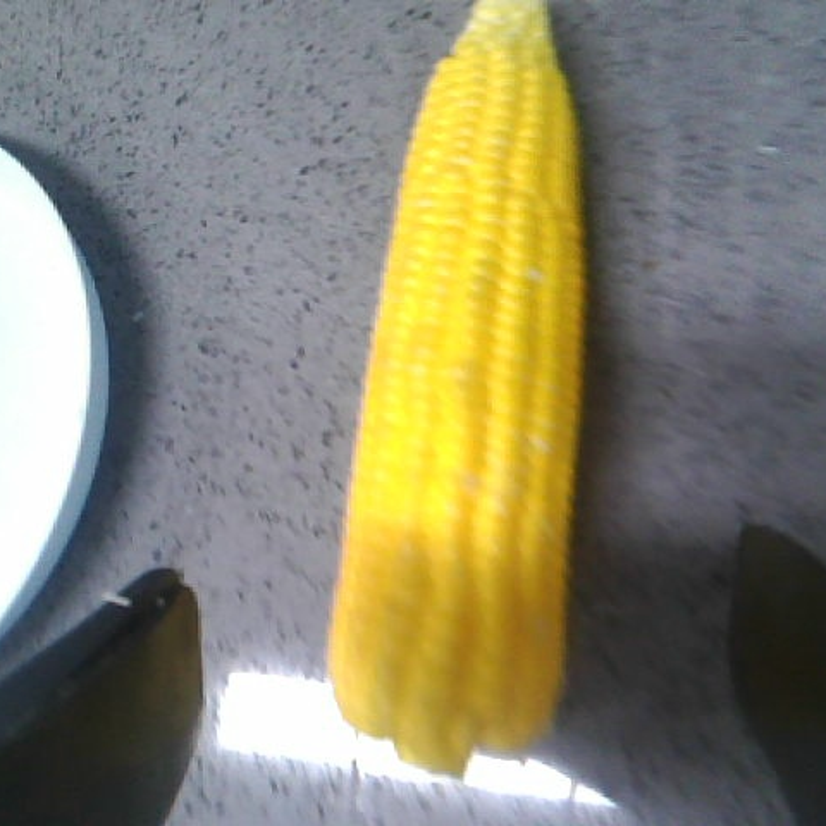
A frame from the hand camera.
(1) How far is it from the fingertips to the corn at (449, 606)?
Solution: Distance is 42 millimetres.
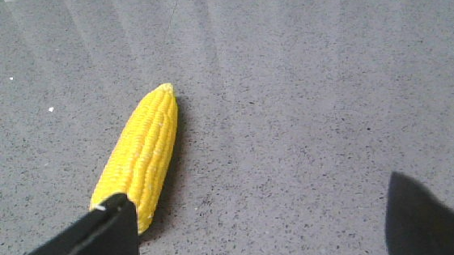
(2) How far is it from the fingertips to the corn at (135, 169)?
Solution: Distance is 216 millimetres.
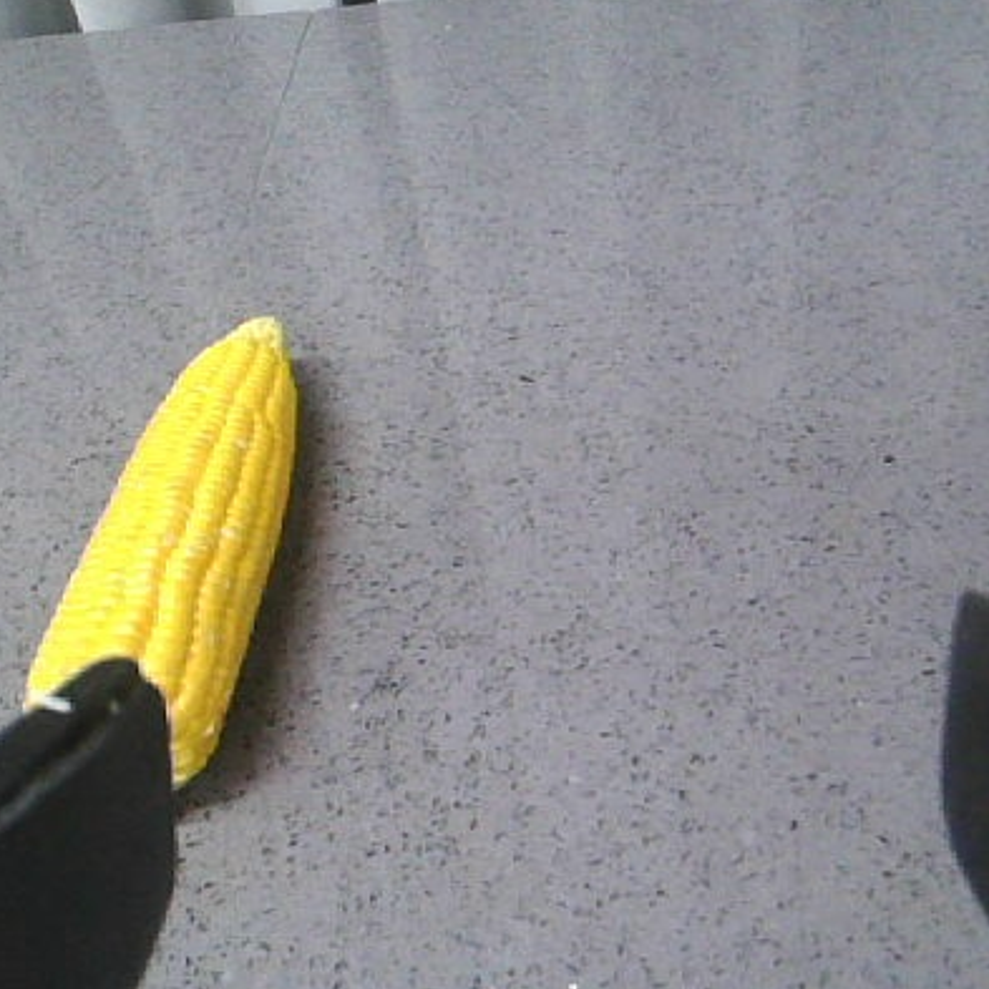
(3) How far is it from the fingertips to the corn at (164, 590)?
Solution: Distance is 215 millimetres.
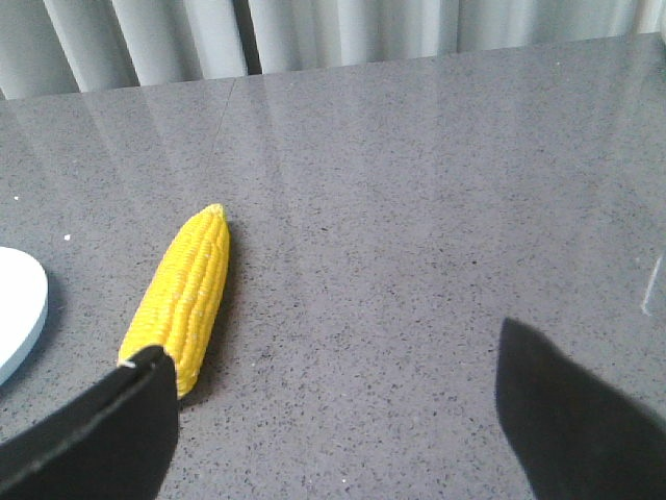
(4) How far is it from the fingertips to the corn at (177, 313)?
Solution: Distance is 218 millimetres.
